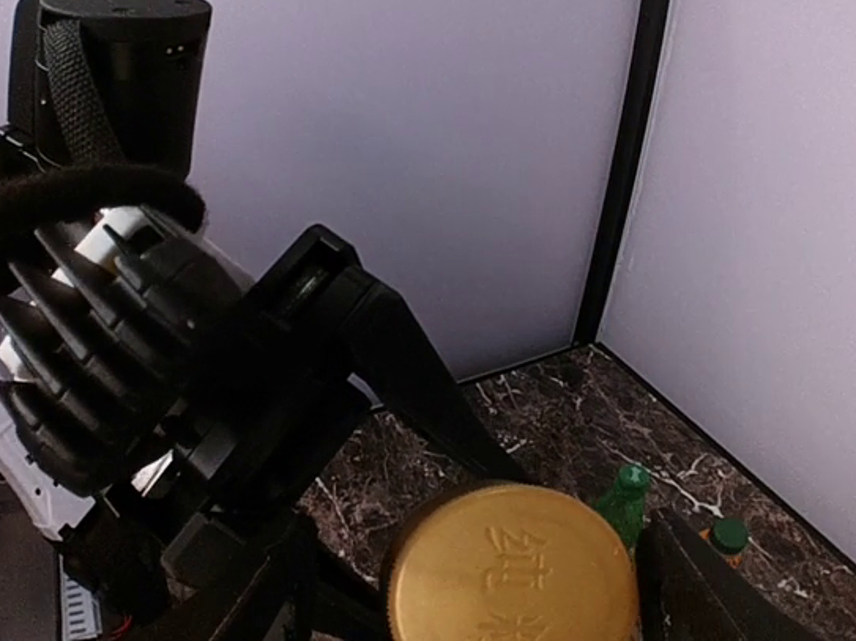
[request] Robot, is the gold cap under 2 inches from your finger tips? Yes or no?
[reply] yes
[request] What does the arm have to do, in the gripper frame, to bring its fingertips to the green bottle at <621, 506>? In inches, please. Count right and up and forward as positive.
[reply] 5.2, -12.3, 10.0
